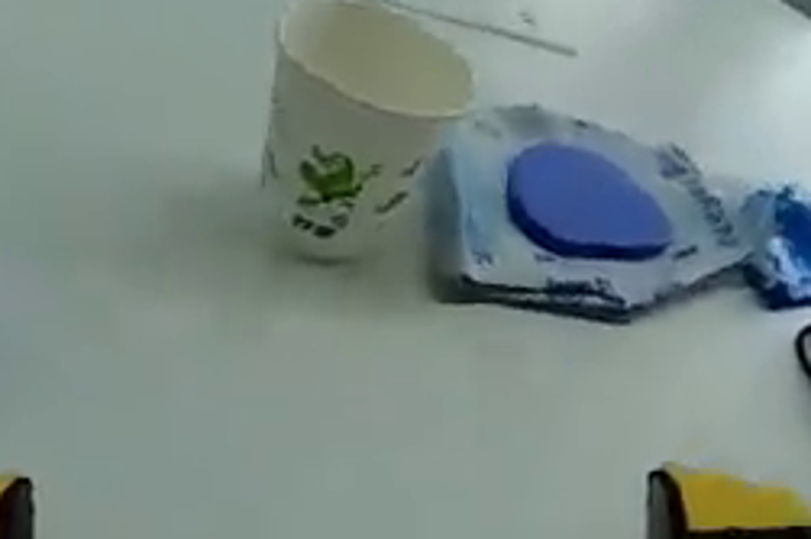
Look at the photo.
> Calculate the distance from the paper cup located at (344,182) to the blue tissue pack located at (483,256). Give it in cm. Digits only.
8.2
> From this photo, how wide is the paper cup located at (344,182)? Give it in cm. Digits only.
5.9
> What is the depth value of the paper cup located at (344,182)? Give it in cm. Digits only.
23.4
> What is the maximum extent of the paper cup located at (344,182)? Give it in cm. Digits only.
9.7
> How far away does the blue tissue pack located at (483,256) sit from the point where this was shot? Give it in cm. Digits only.
28.3
